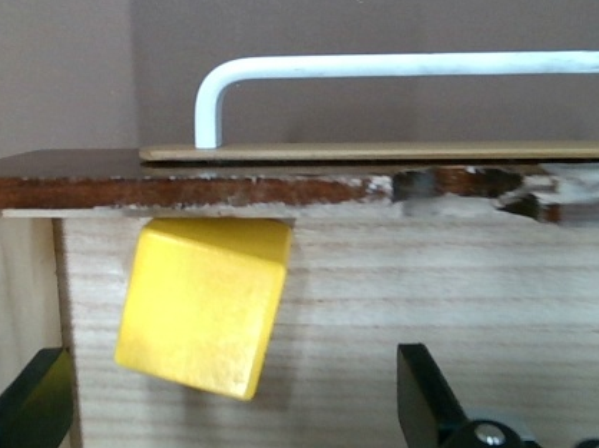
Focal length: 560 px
If the arm slides the handle at x=454, y=67 to the left in the image, does that move it toward or away from the block at x=204, y=302?
Answer:
toward
If the image is split into two equal columns numbered 0 and 1 from the right, which holds the handle at x=454, y=67, column 1 or column 0?
Answer:
column 0
Does a band rising from the image's bottom edge touch the handle at x=454, y=67 before it touches the block at x=204, y=302?
Answer:
no
